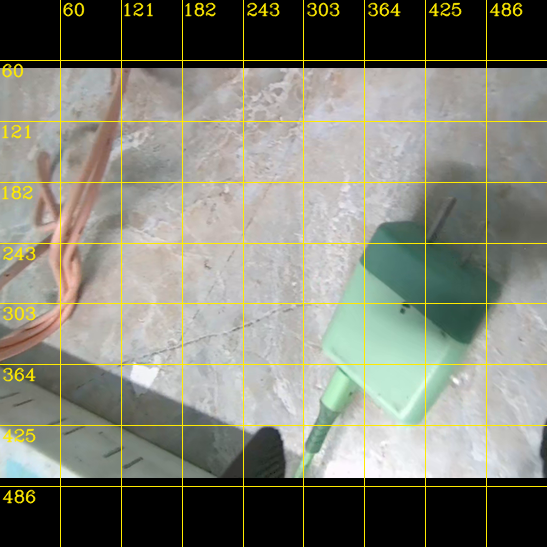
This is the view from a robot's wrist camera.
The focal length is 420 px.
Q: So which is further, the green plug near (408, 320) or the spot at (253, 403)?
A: spot at (253, 403)
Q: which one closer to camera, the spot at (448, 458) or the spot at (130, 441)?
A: spot at (448, 458)
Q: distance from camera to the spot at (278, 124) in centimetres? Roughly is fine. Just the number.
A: 18
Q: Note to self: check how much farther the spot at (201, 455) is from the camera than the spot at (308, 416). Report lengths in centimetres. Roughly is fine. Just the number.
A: 4
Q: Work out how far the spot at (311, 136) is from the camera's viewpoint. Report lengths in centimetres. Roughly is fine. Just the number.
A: 17
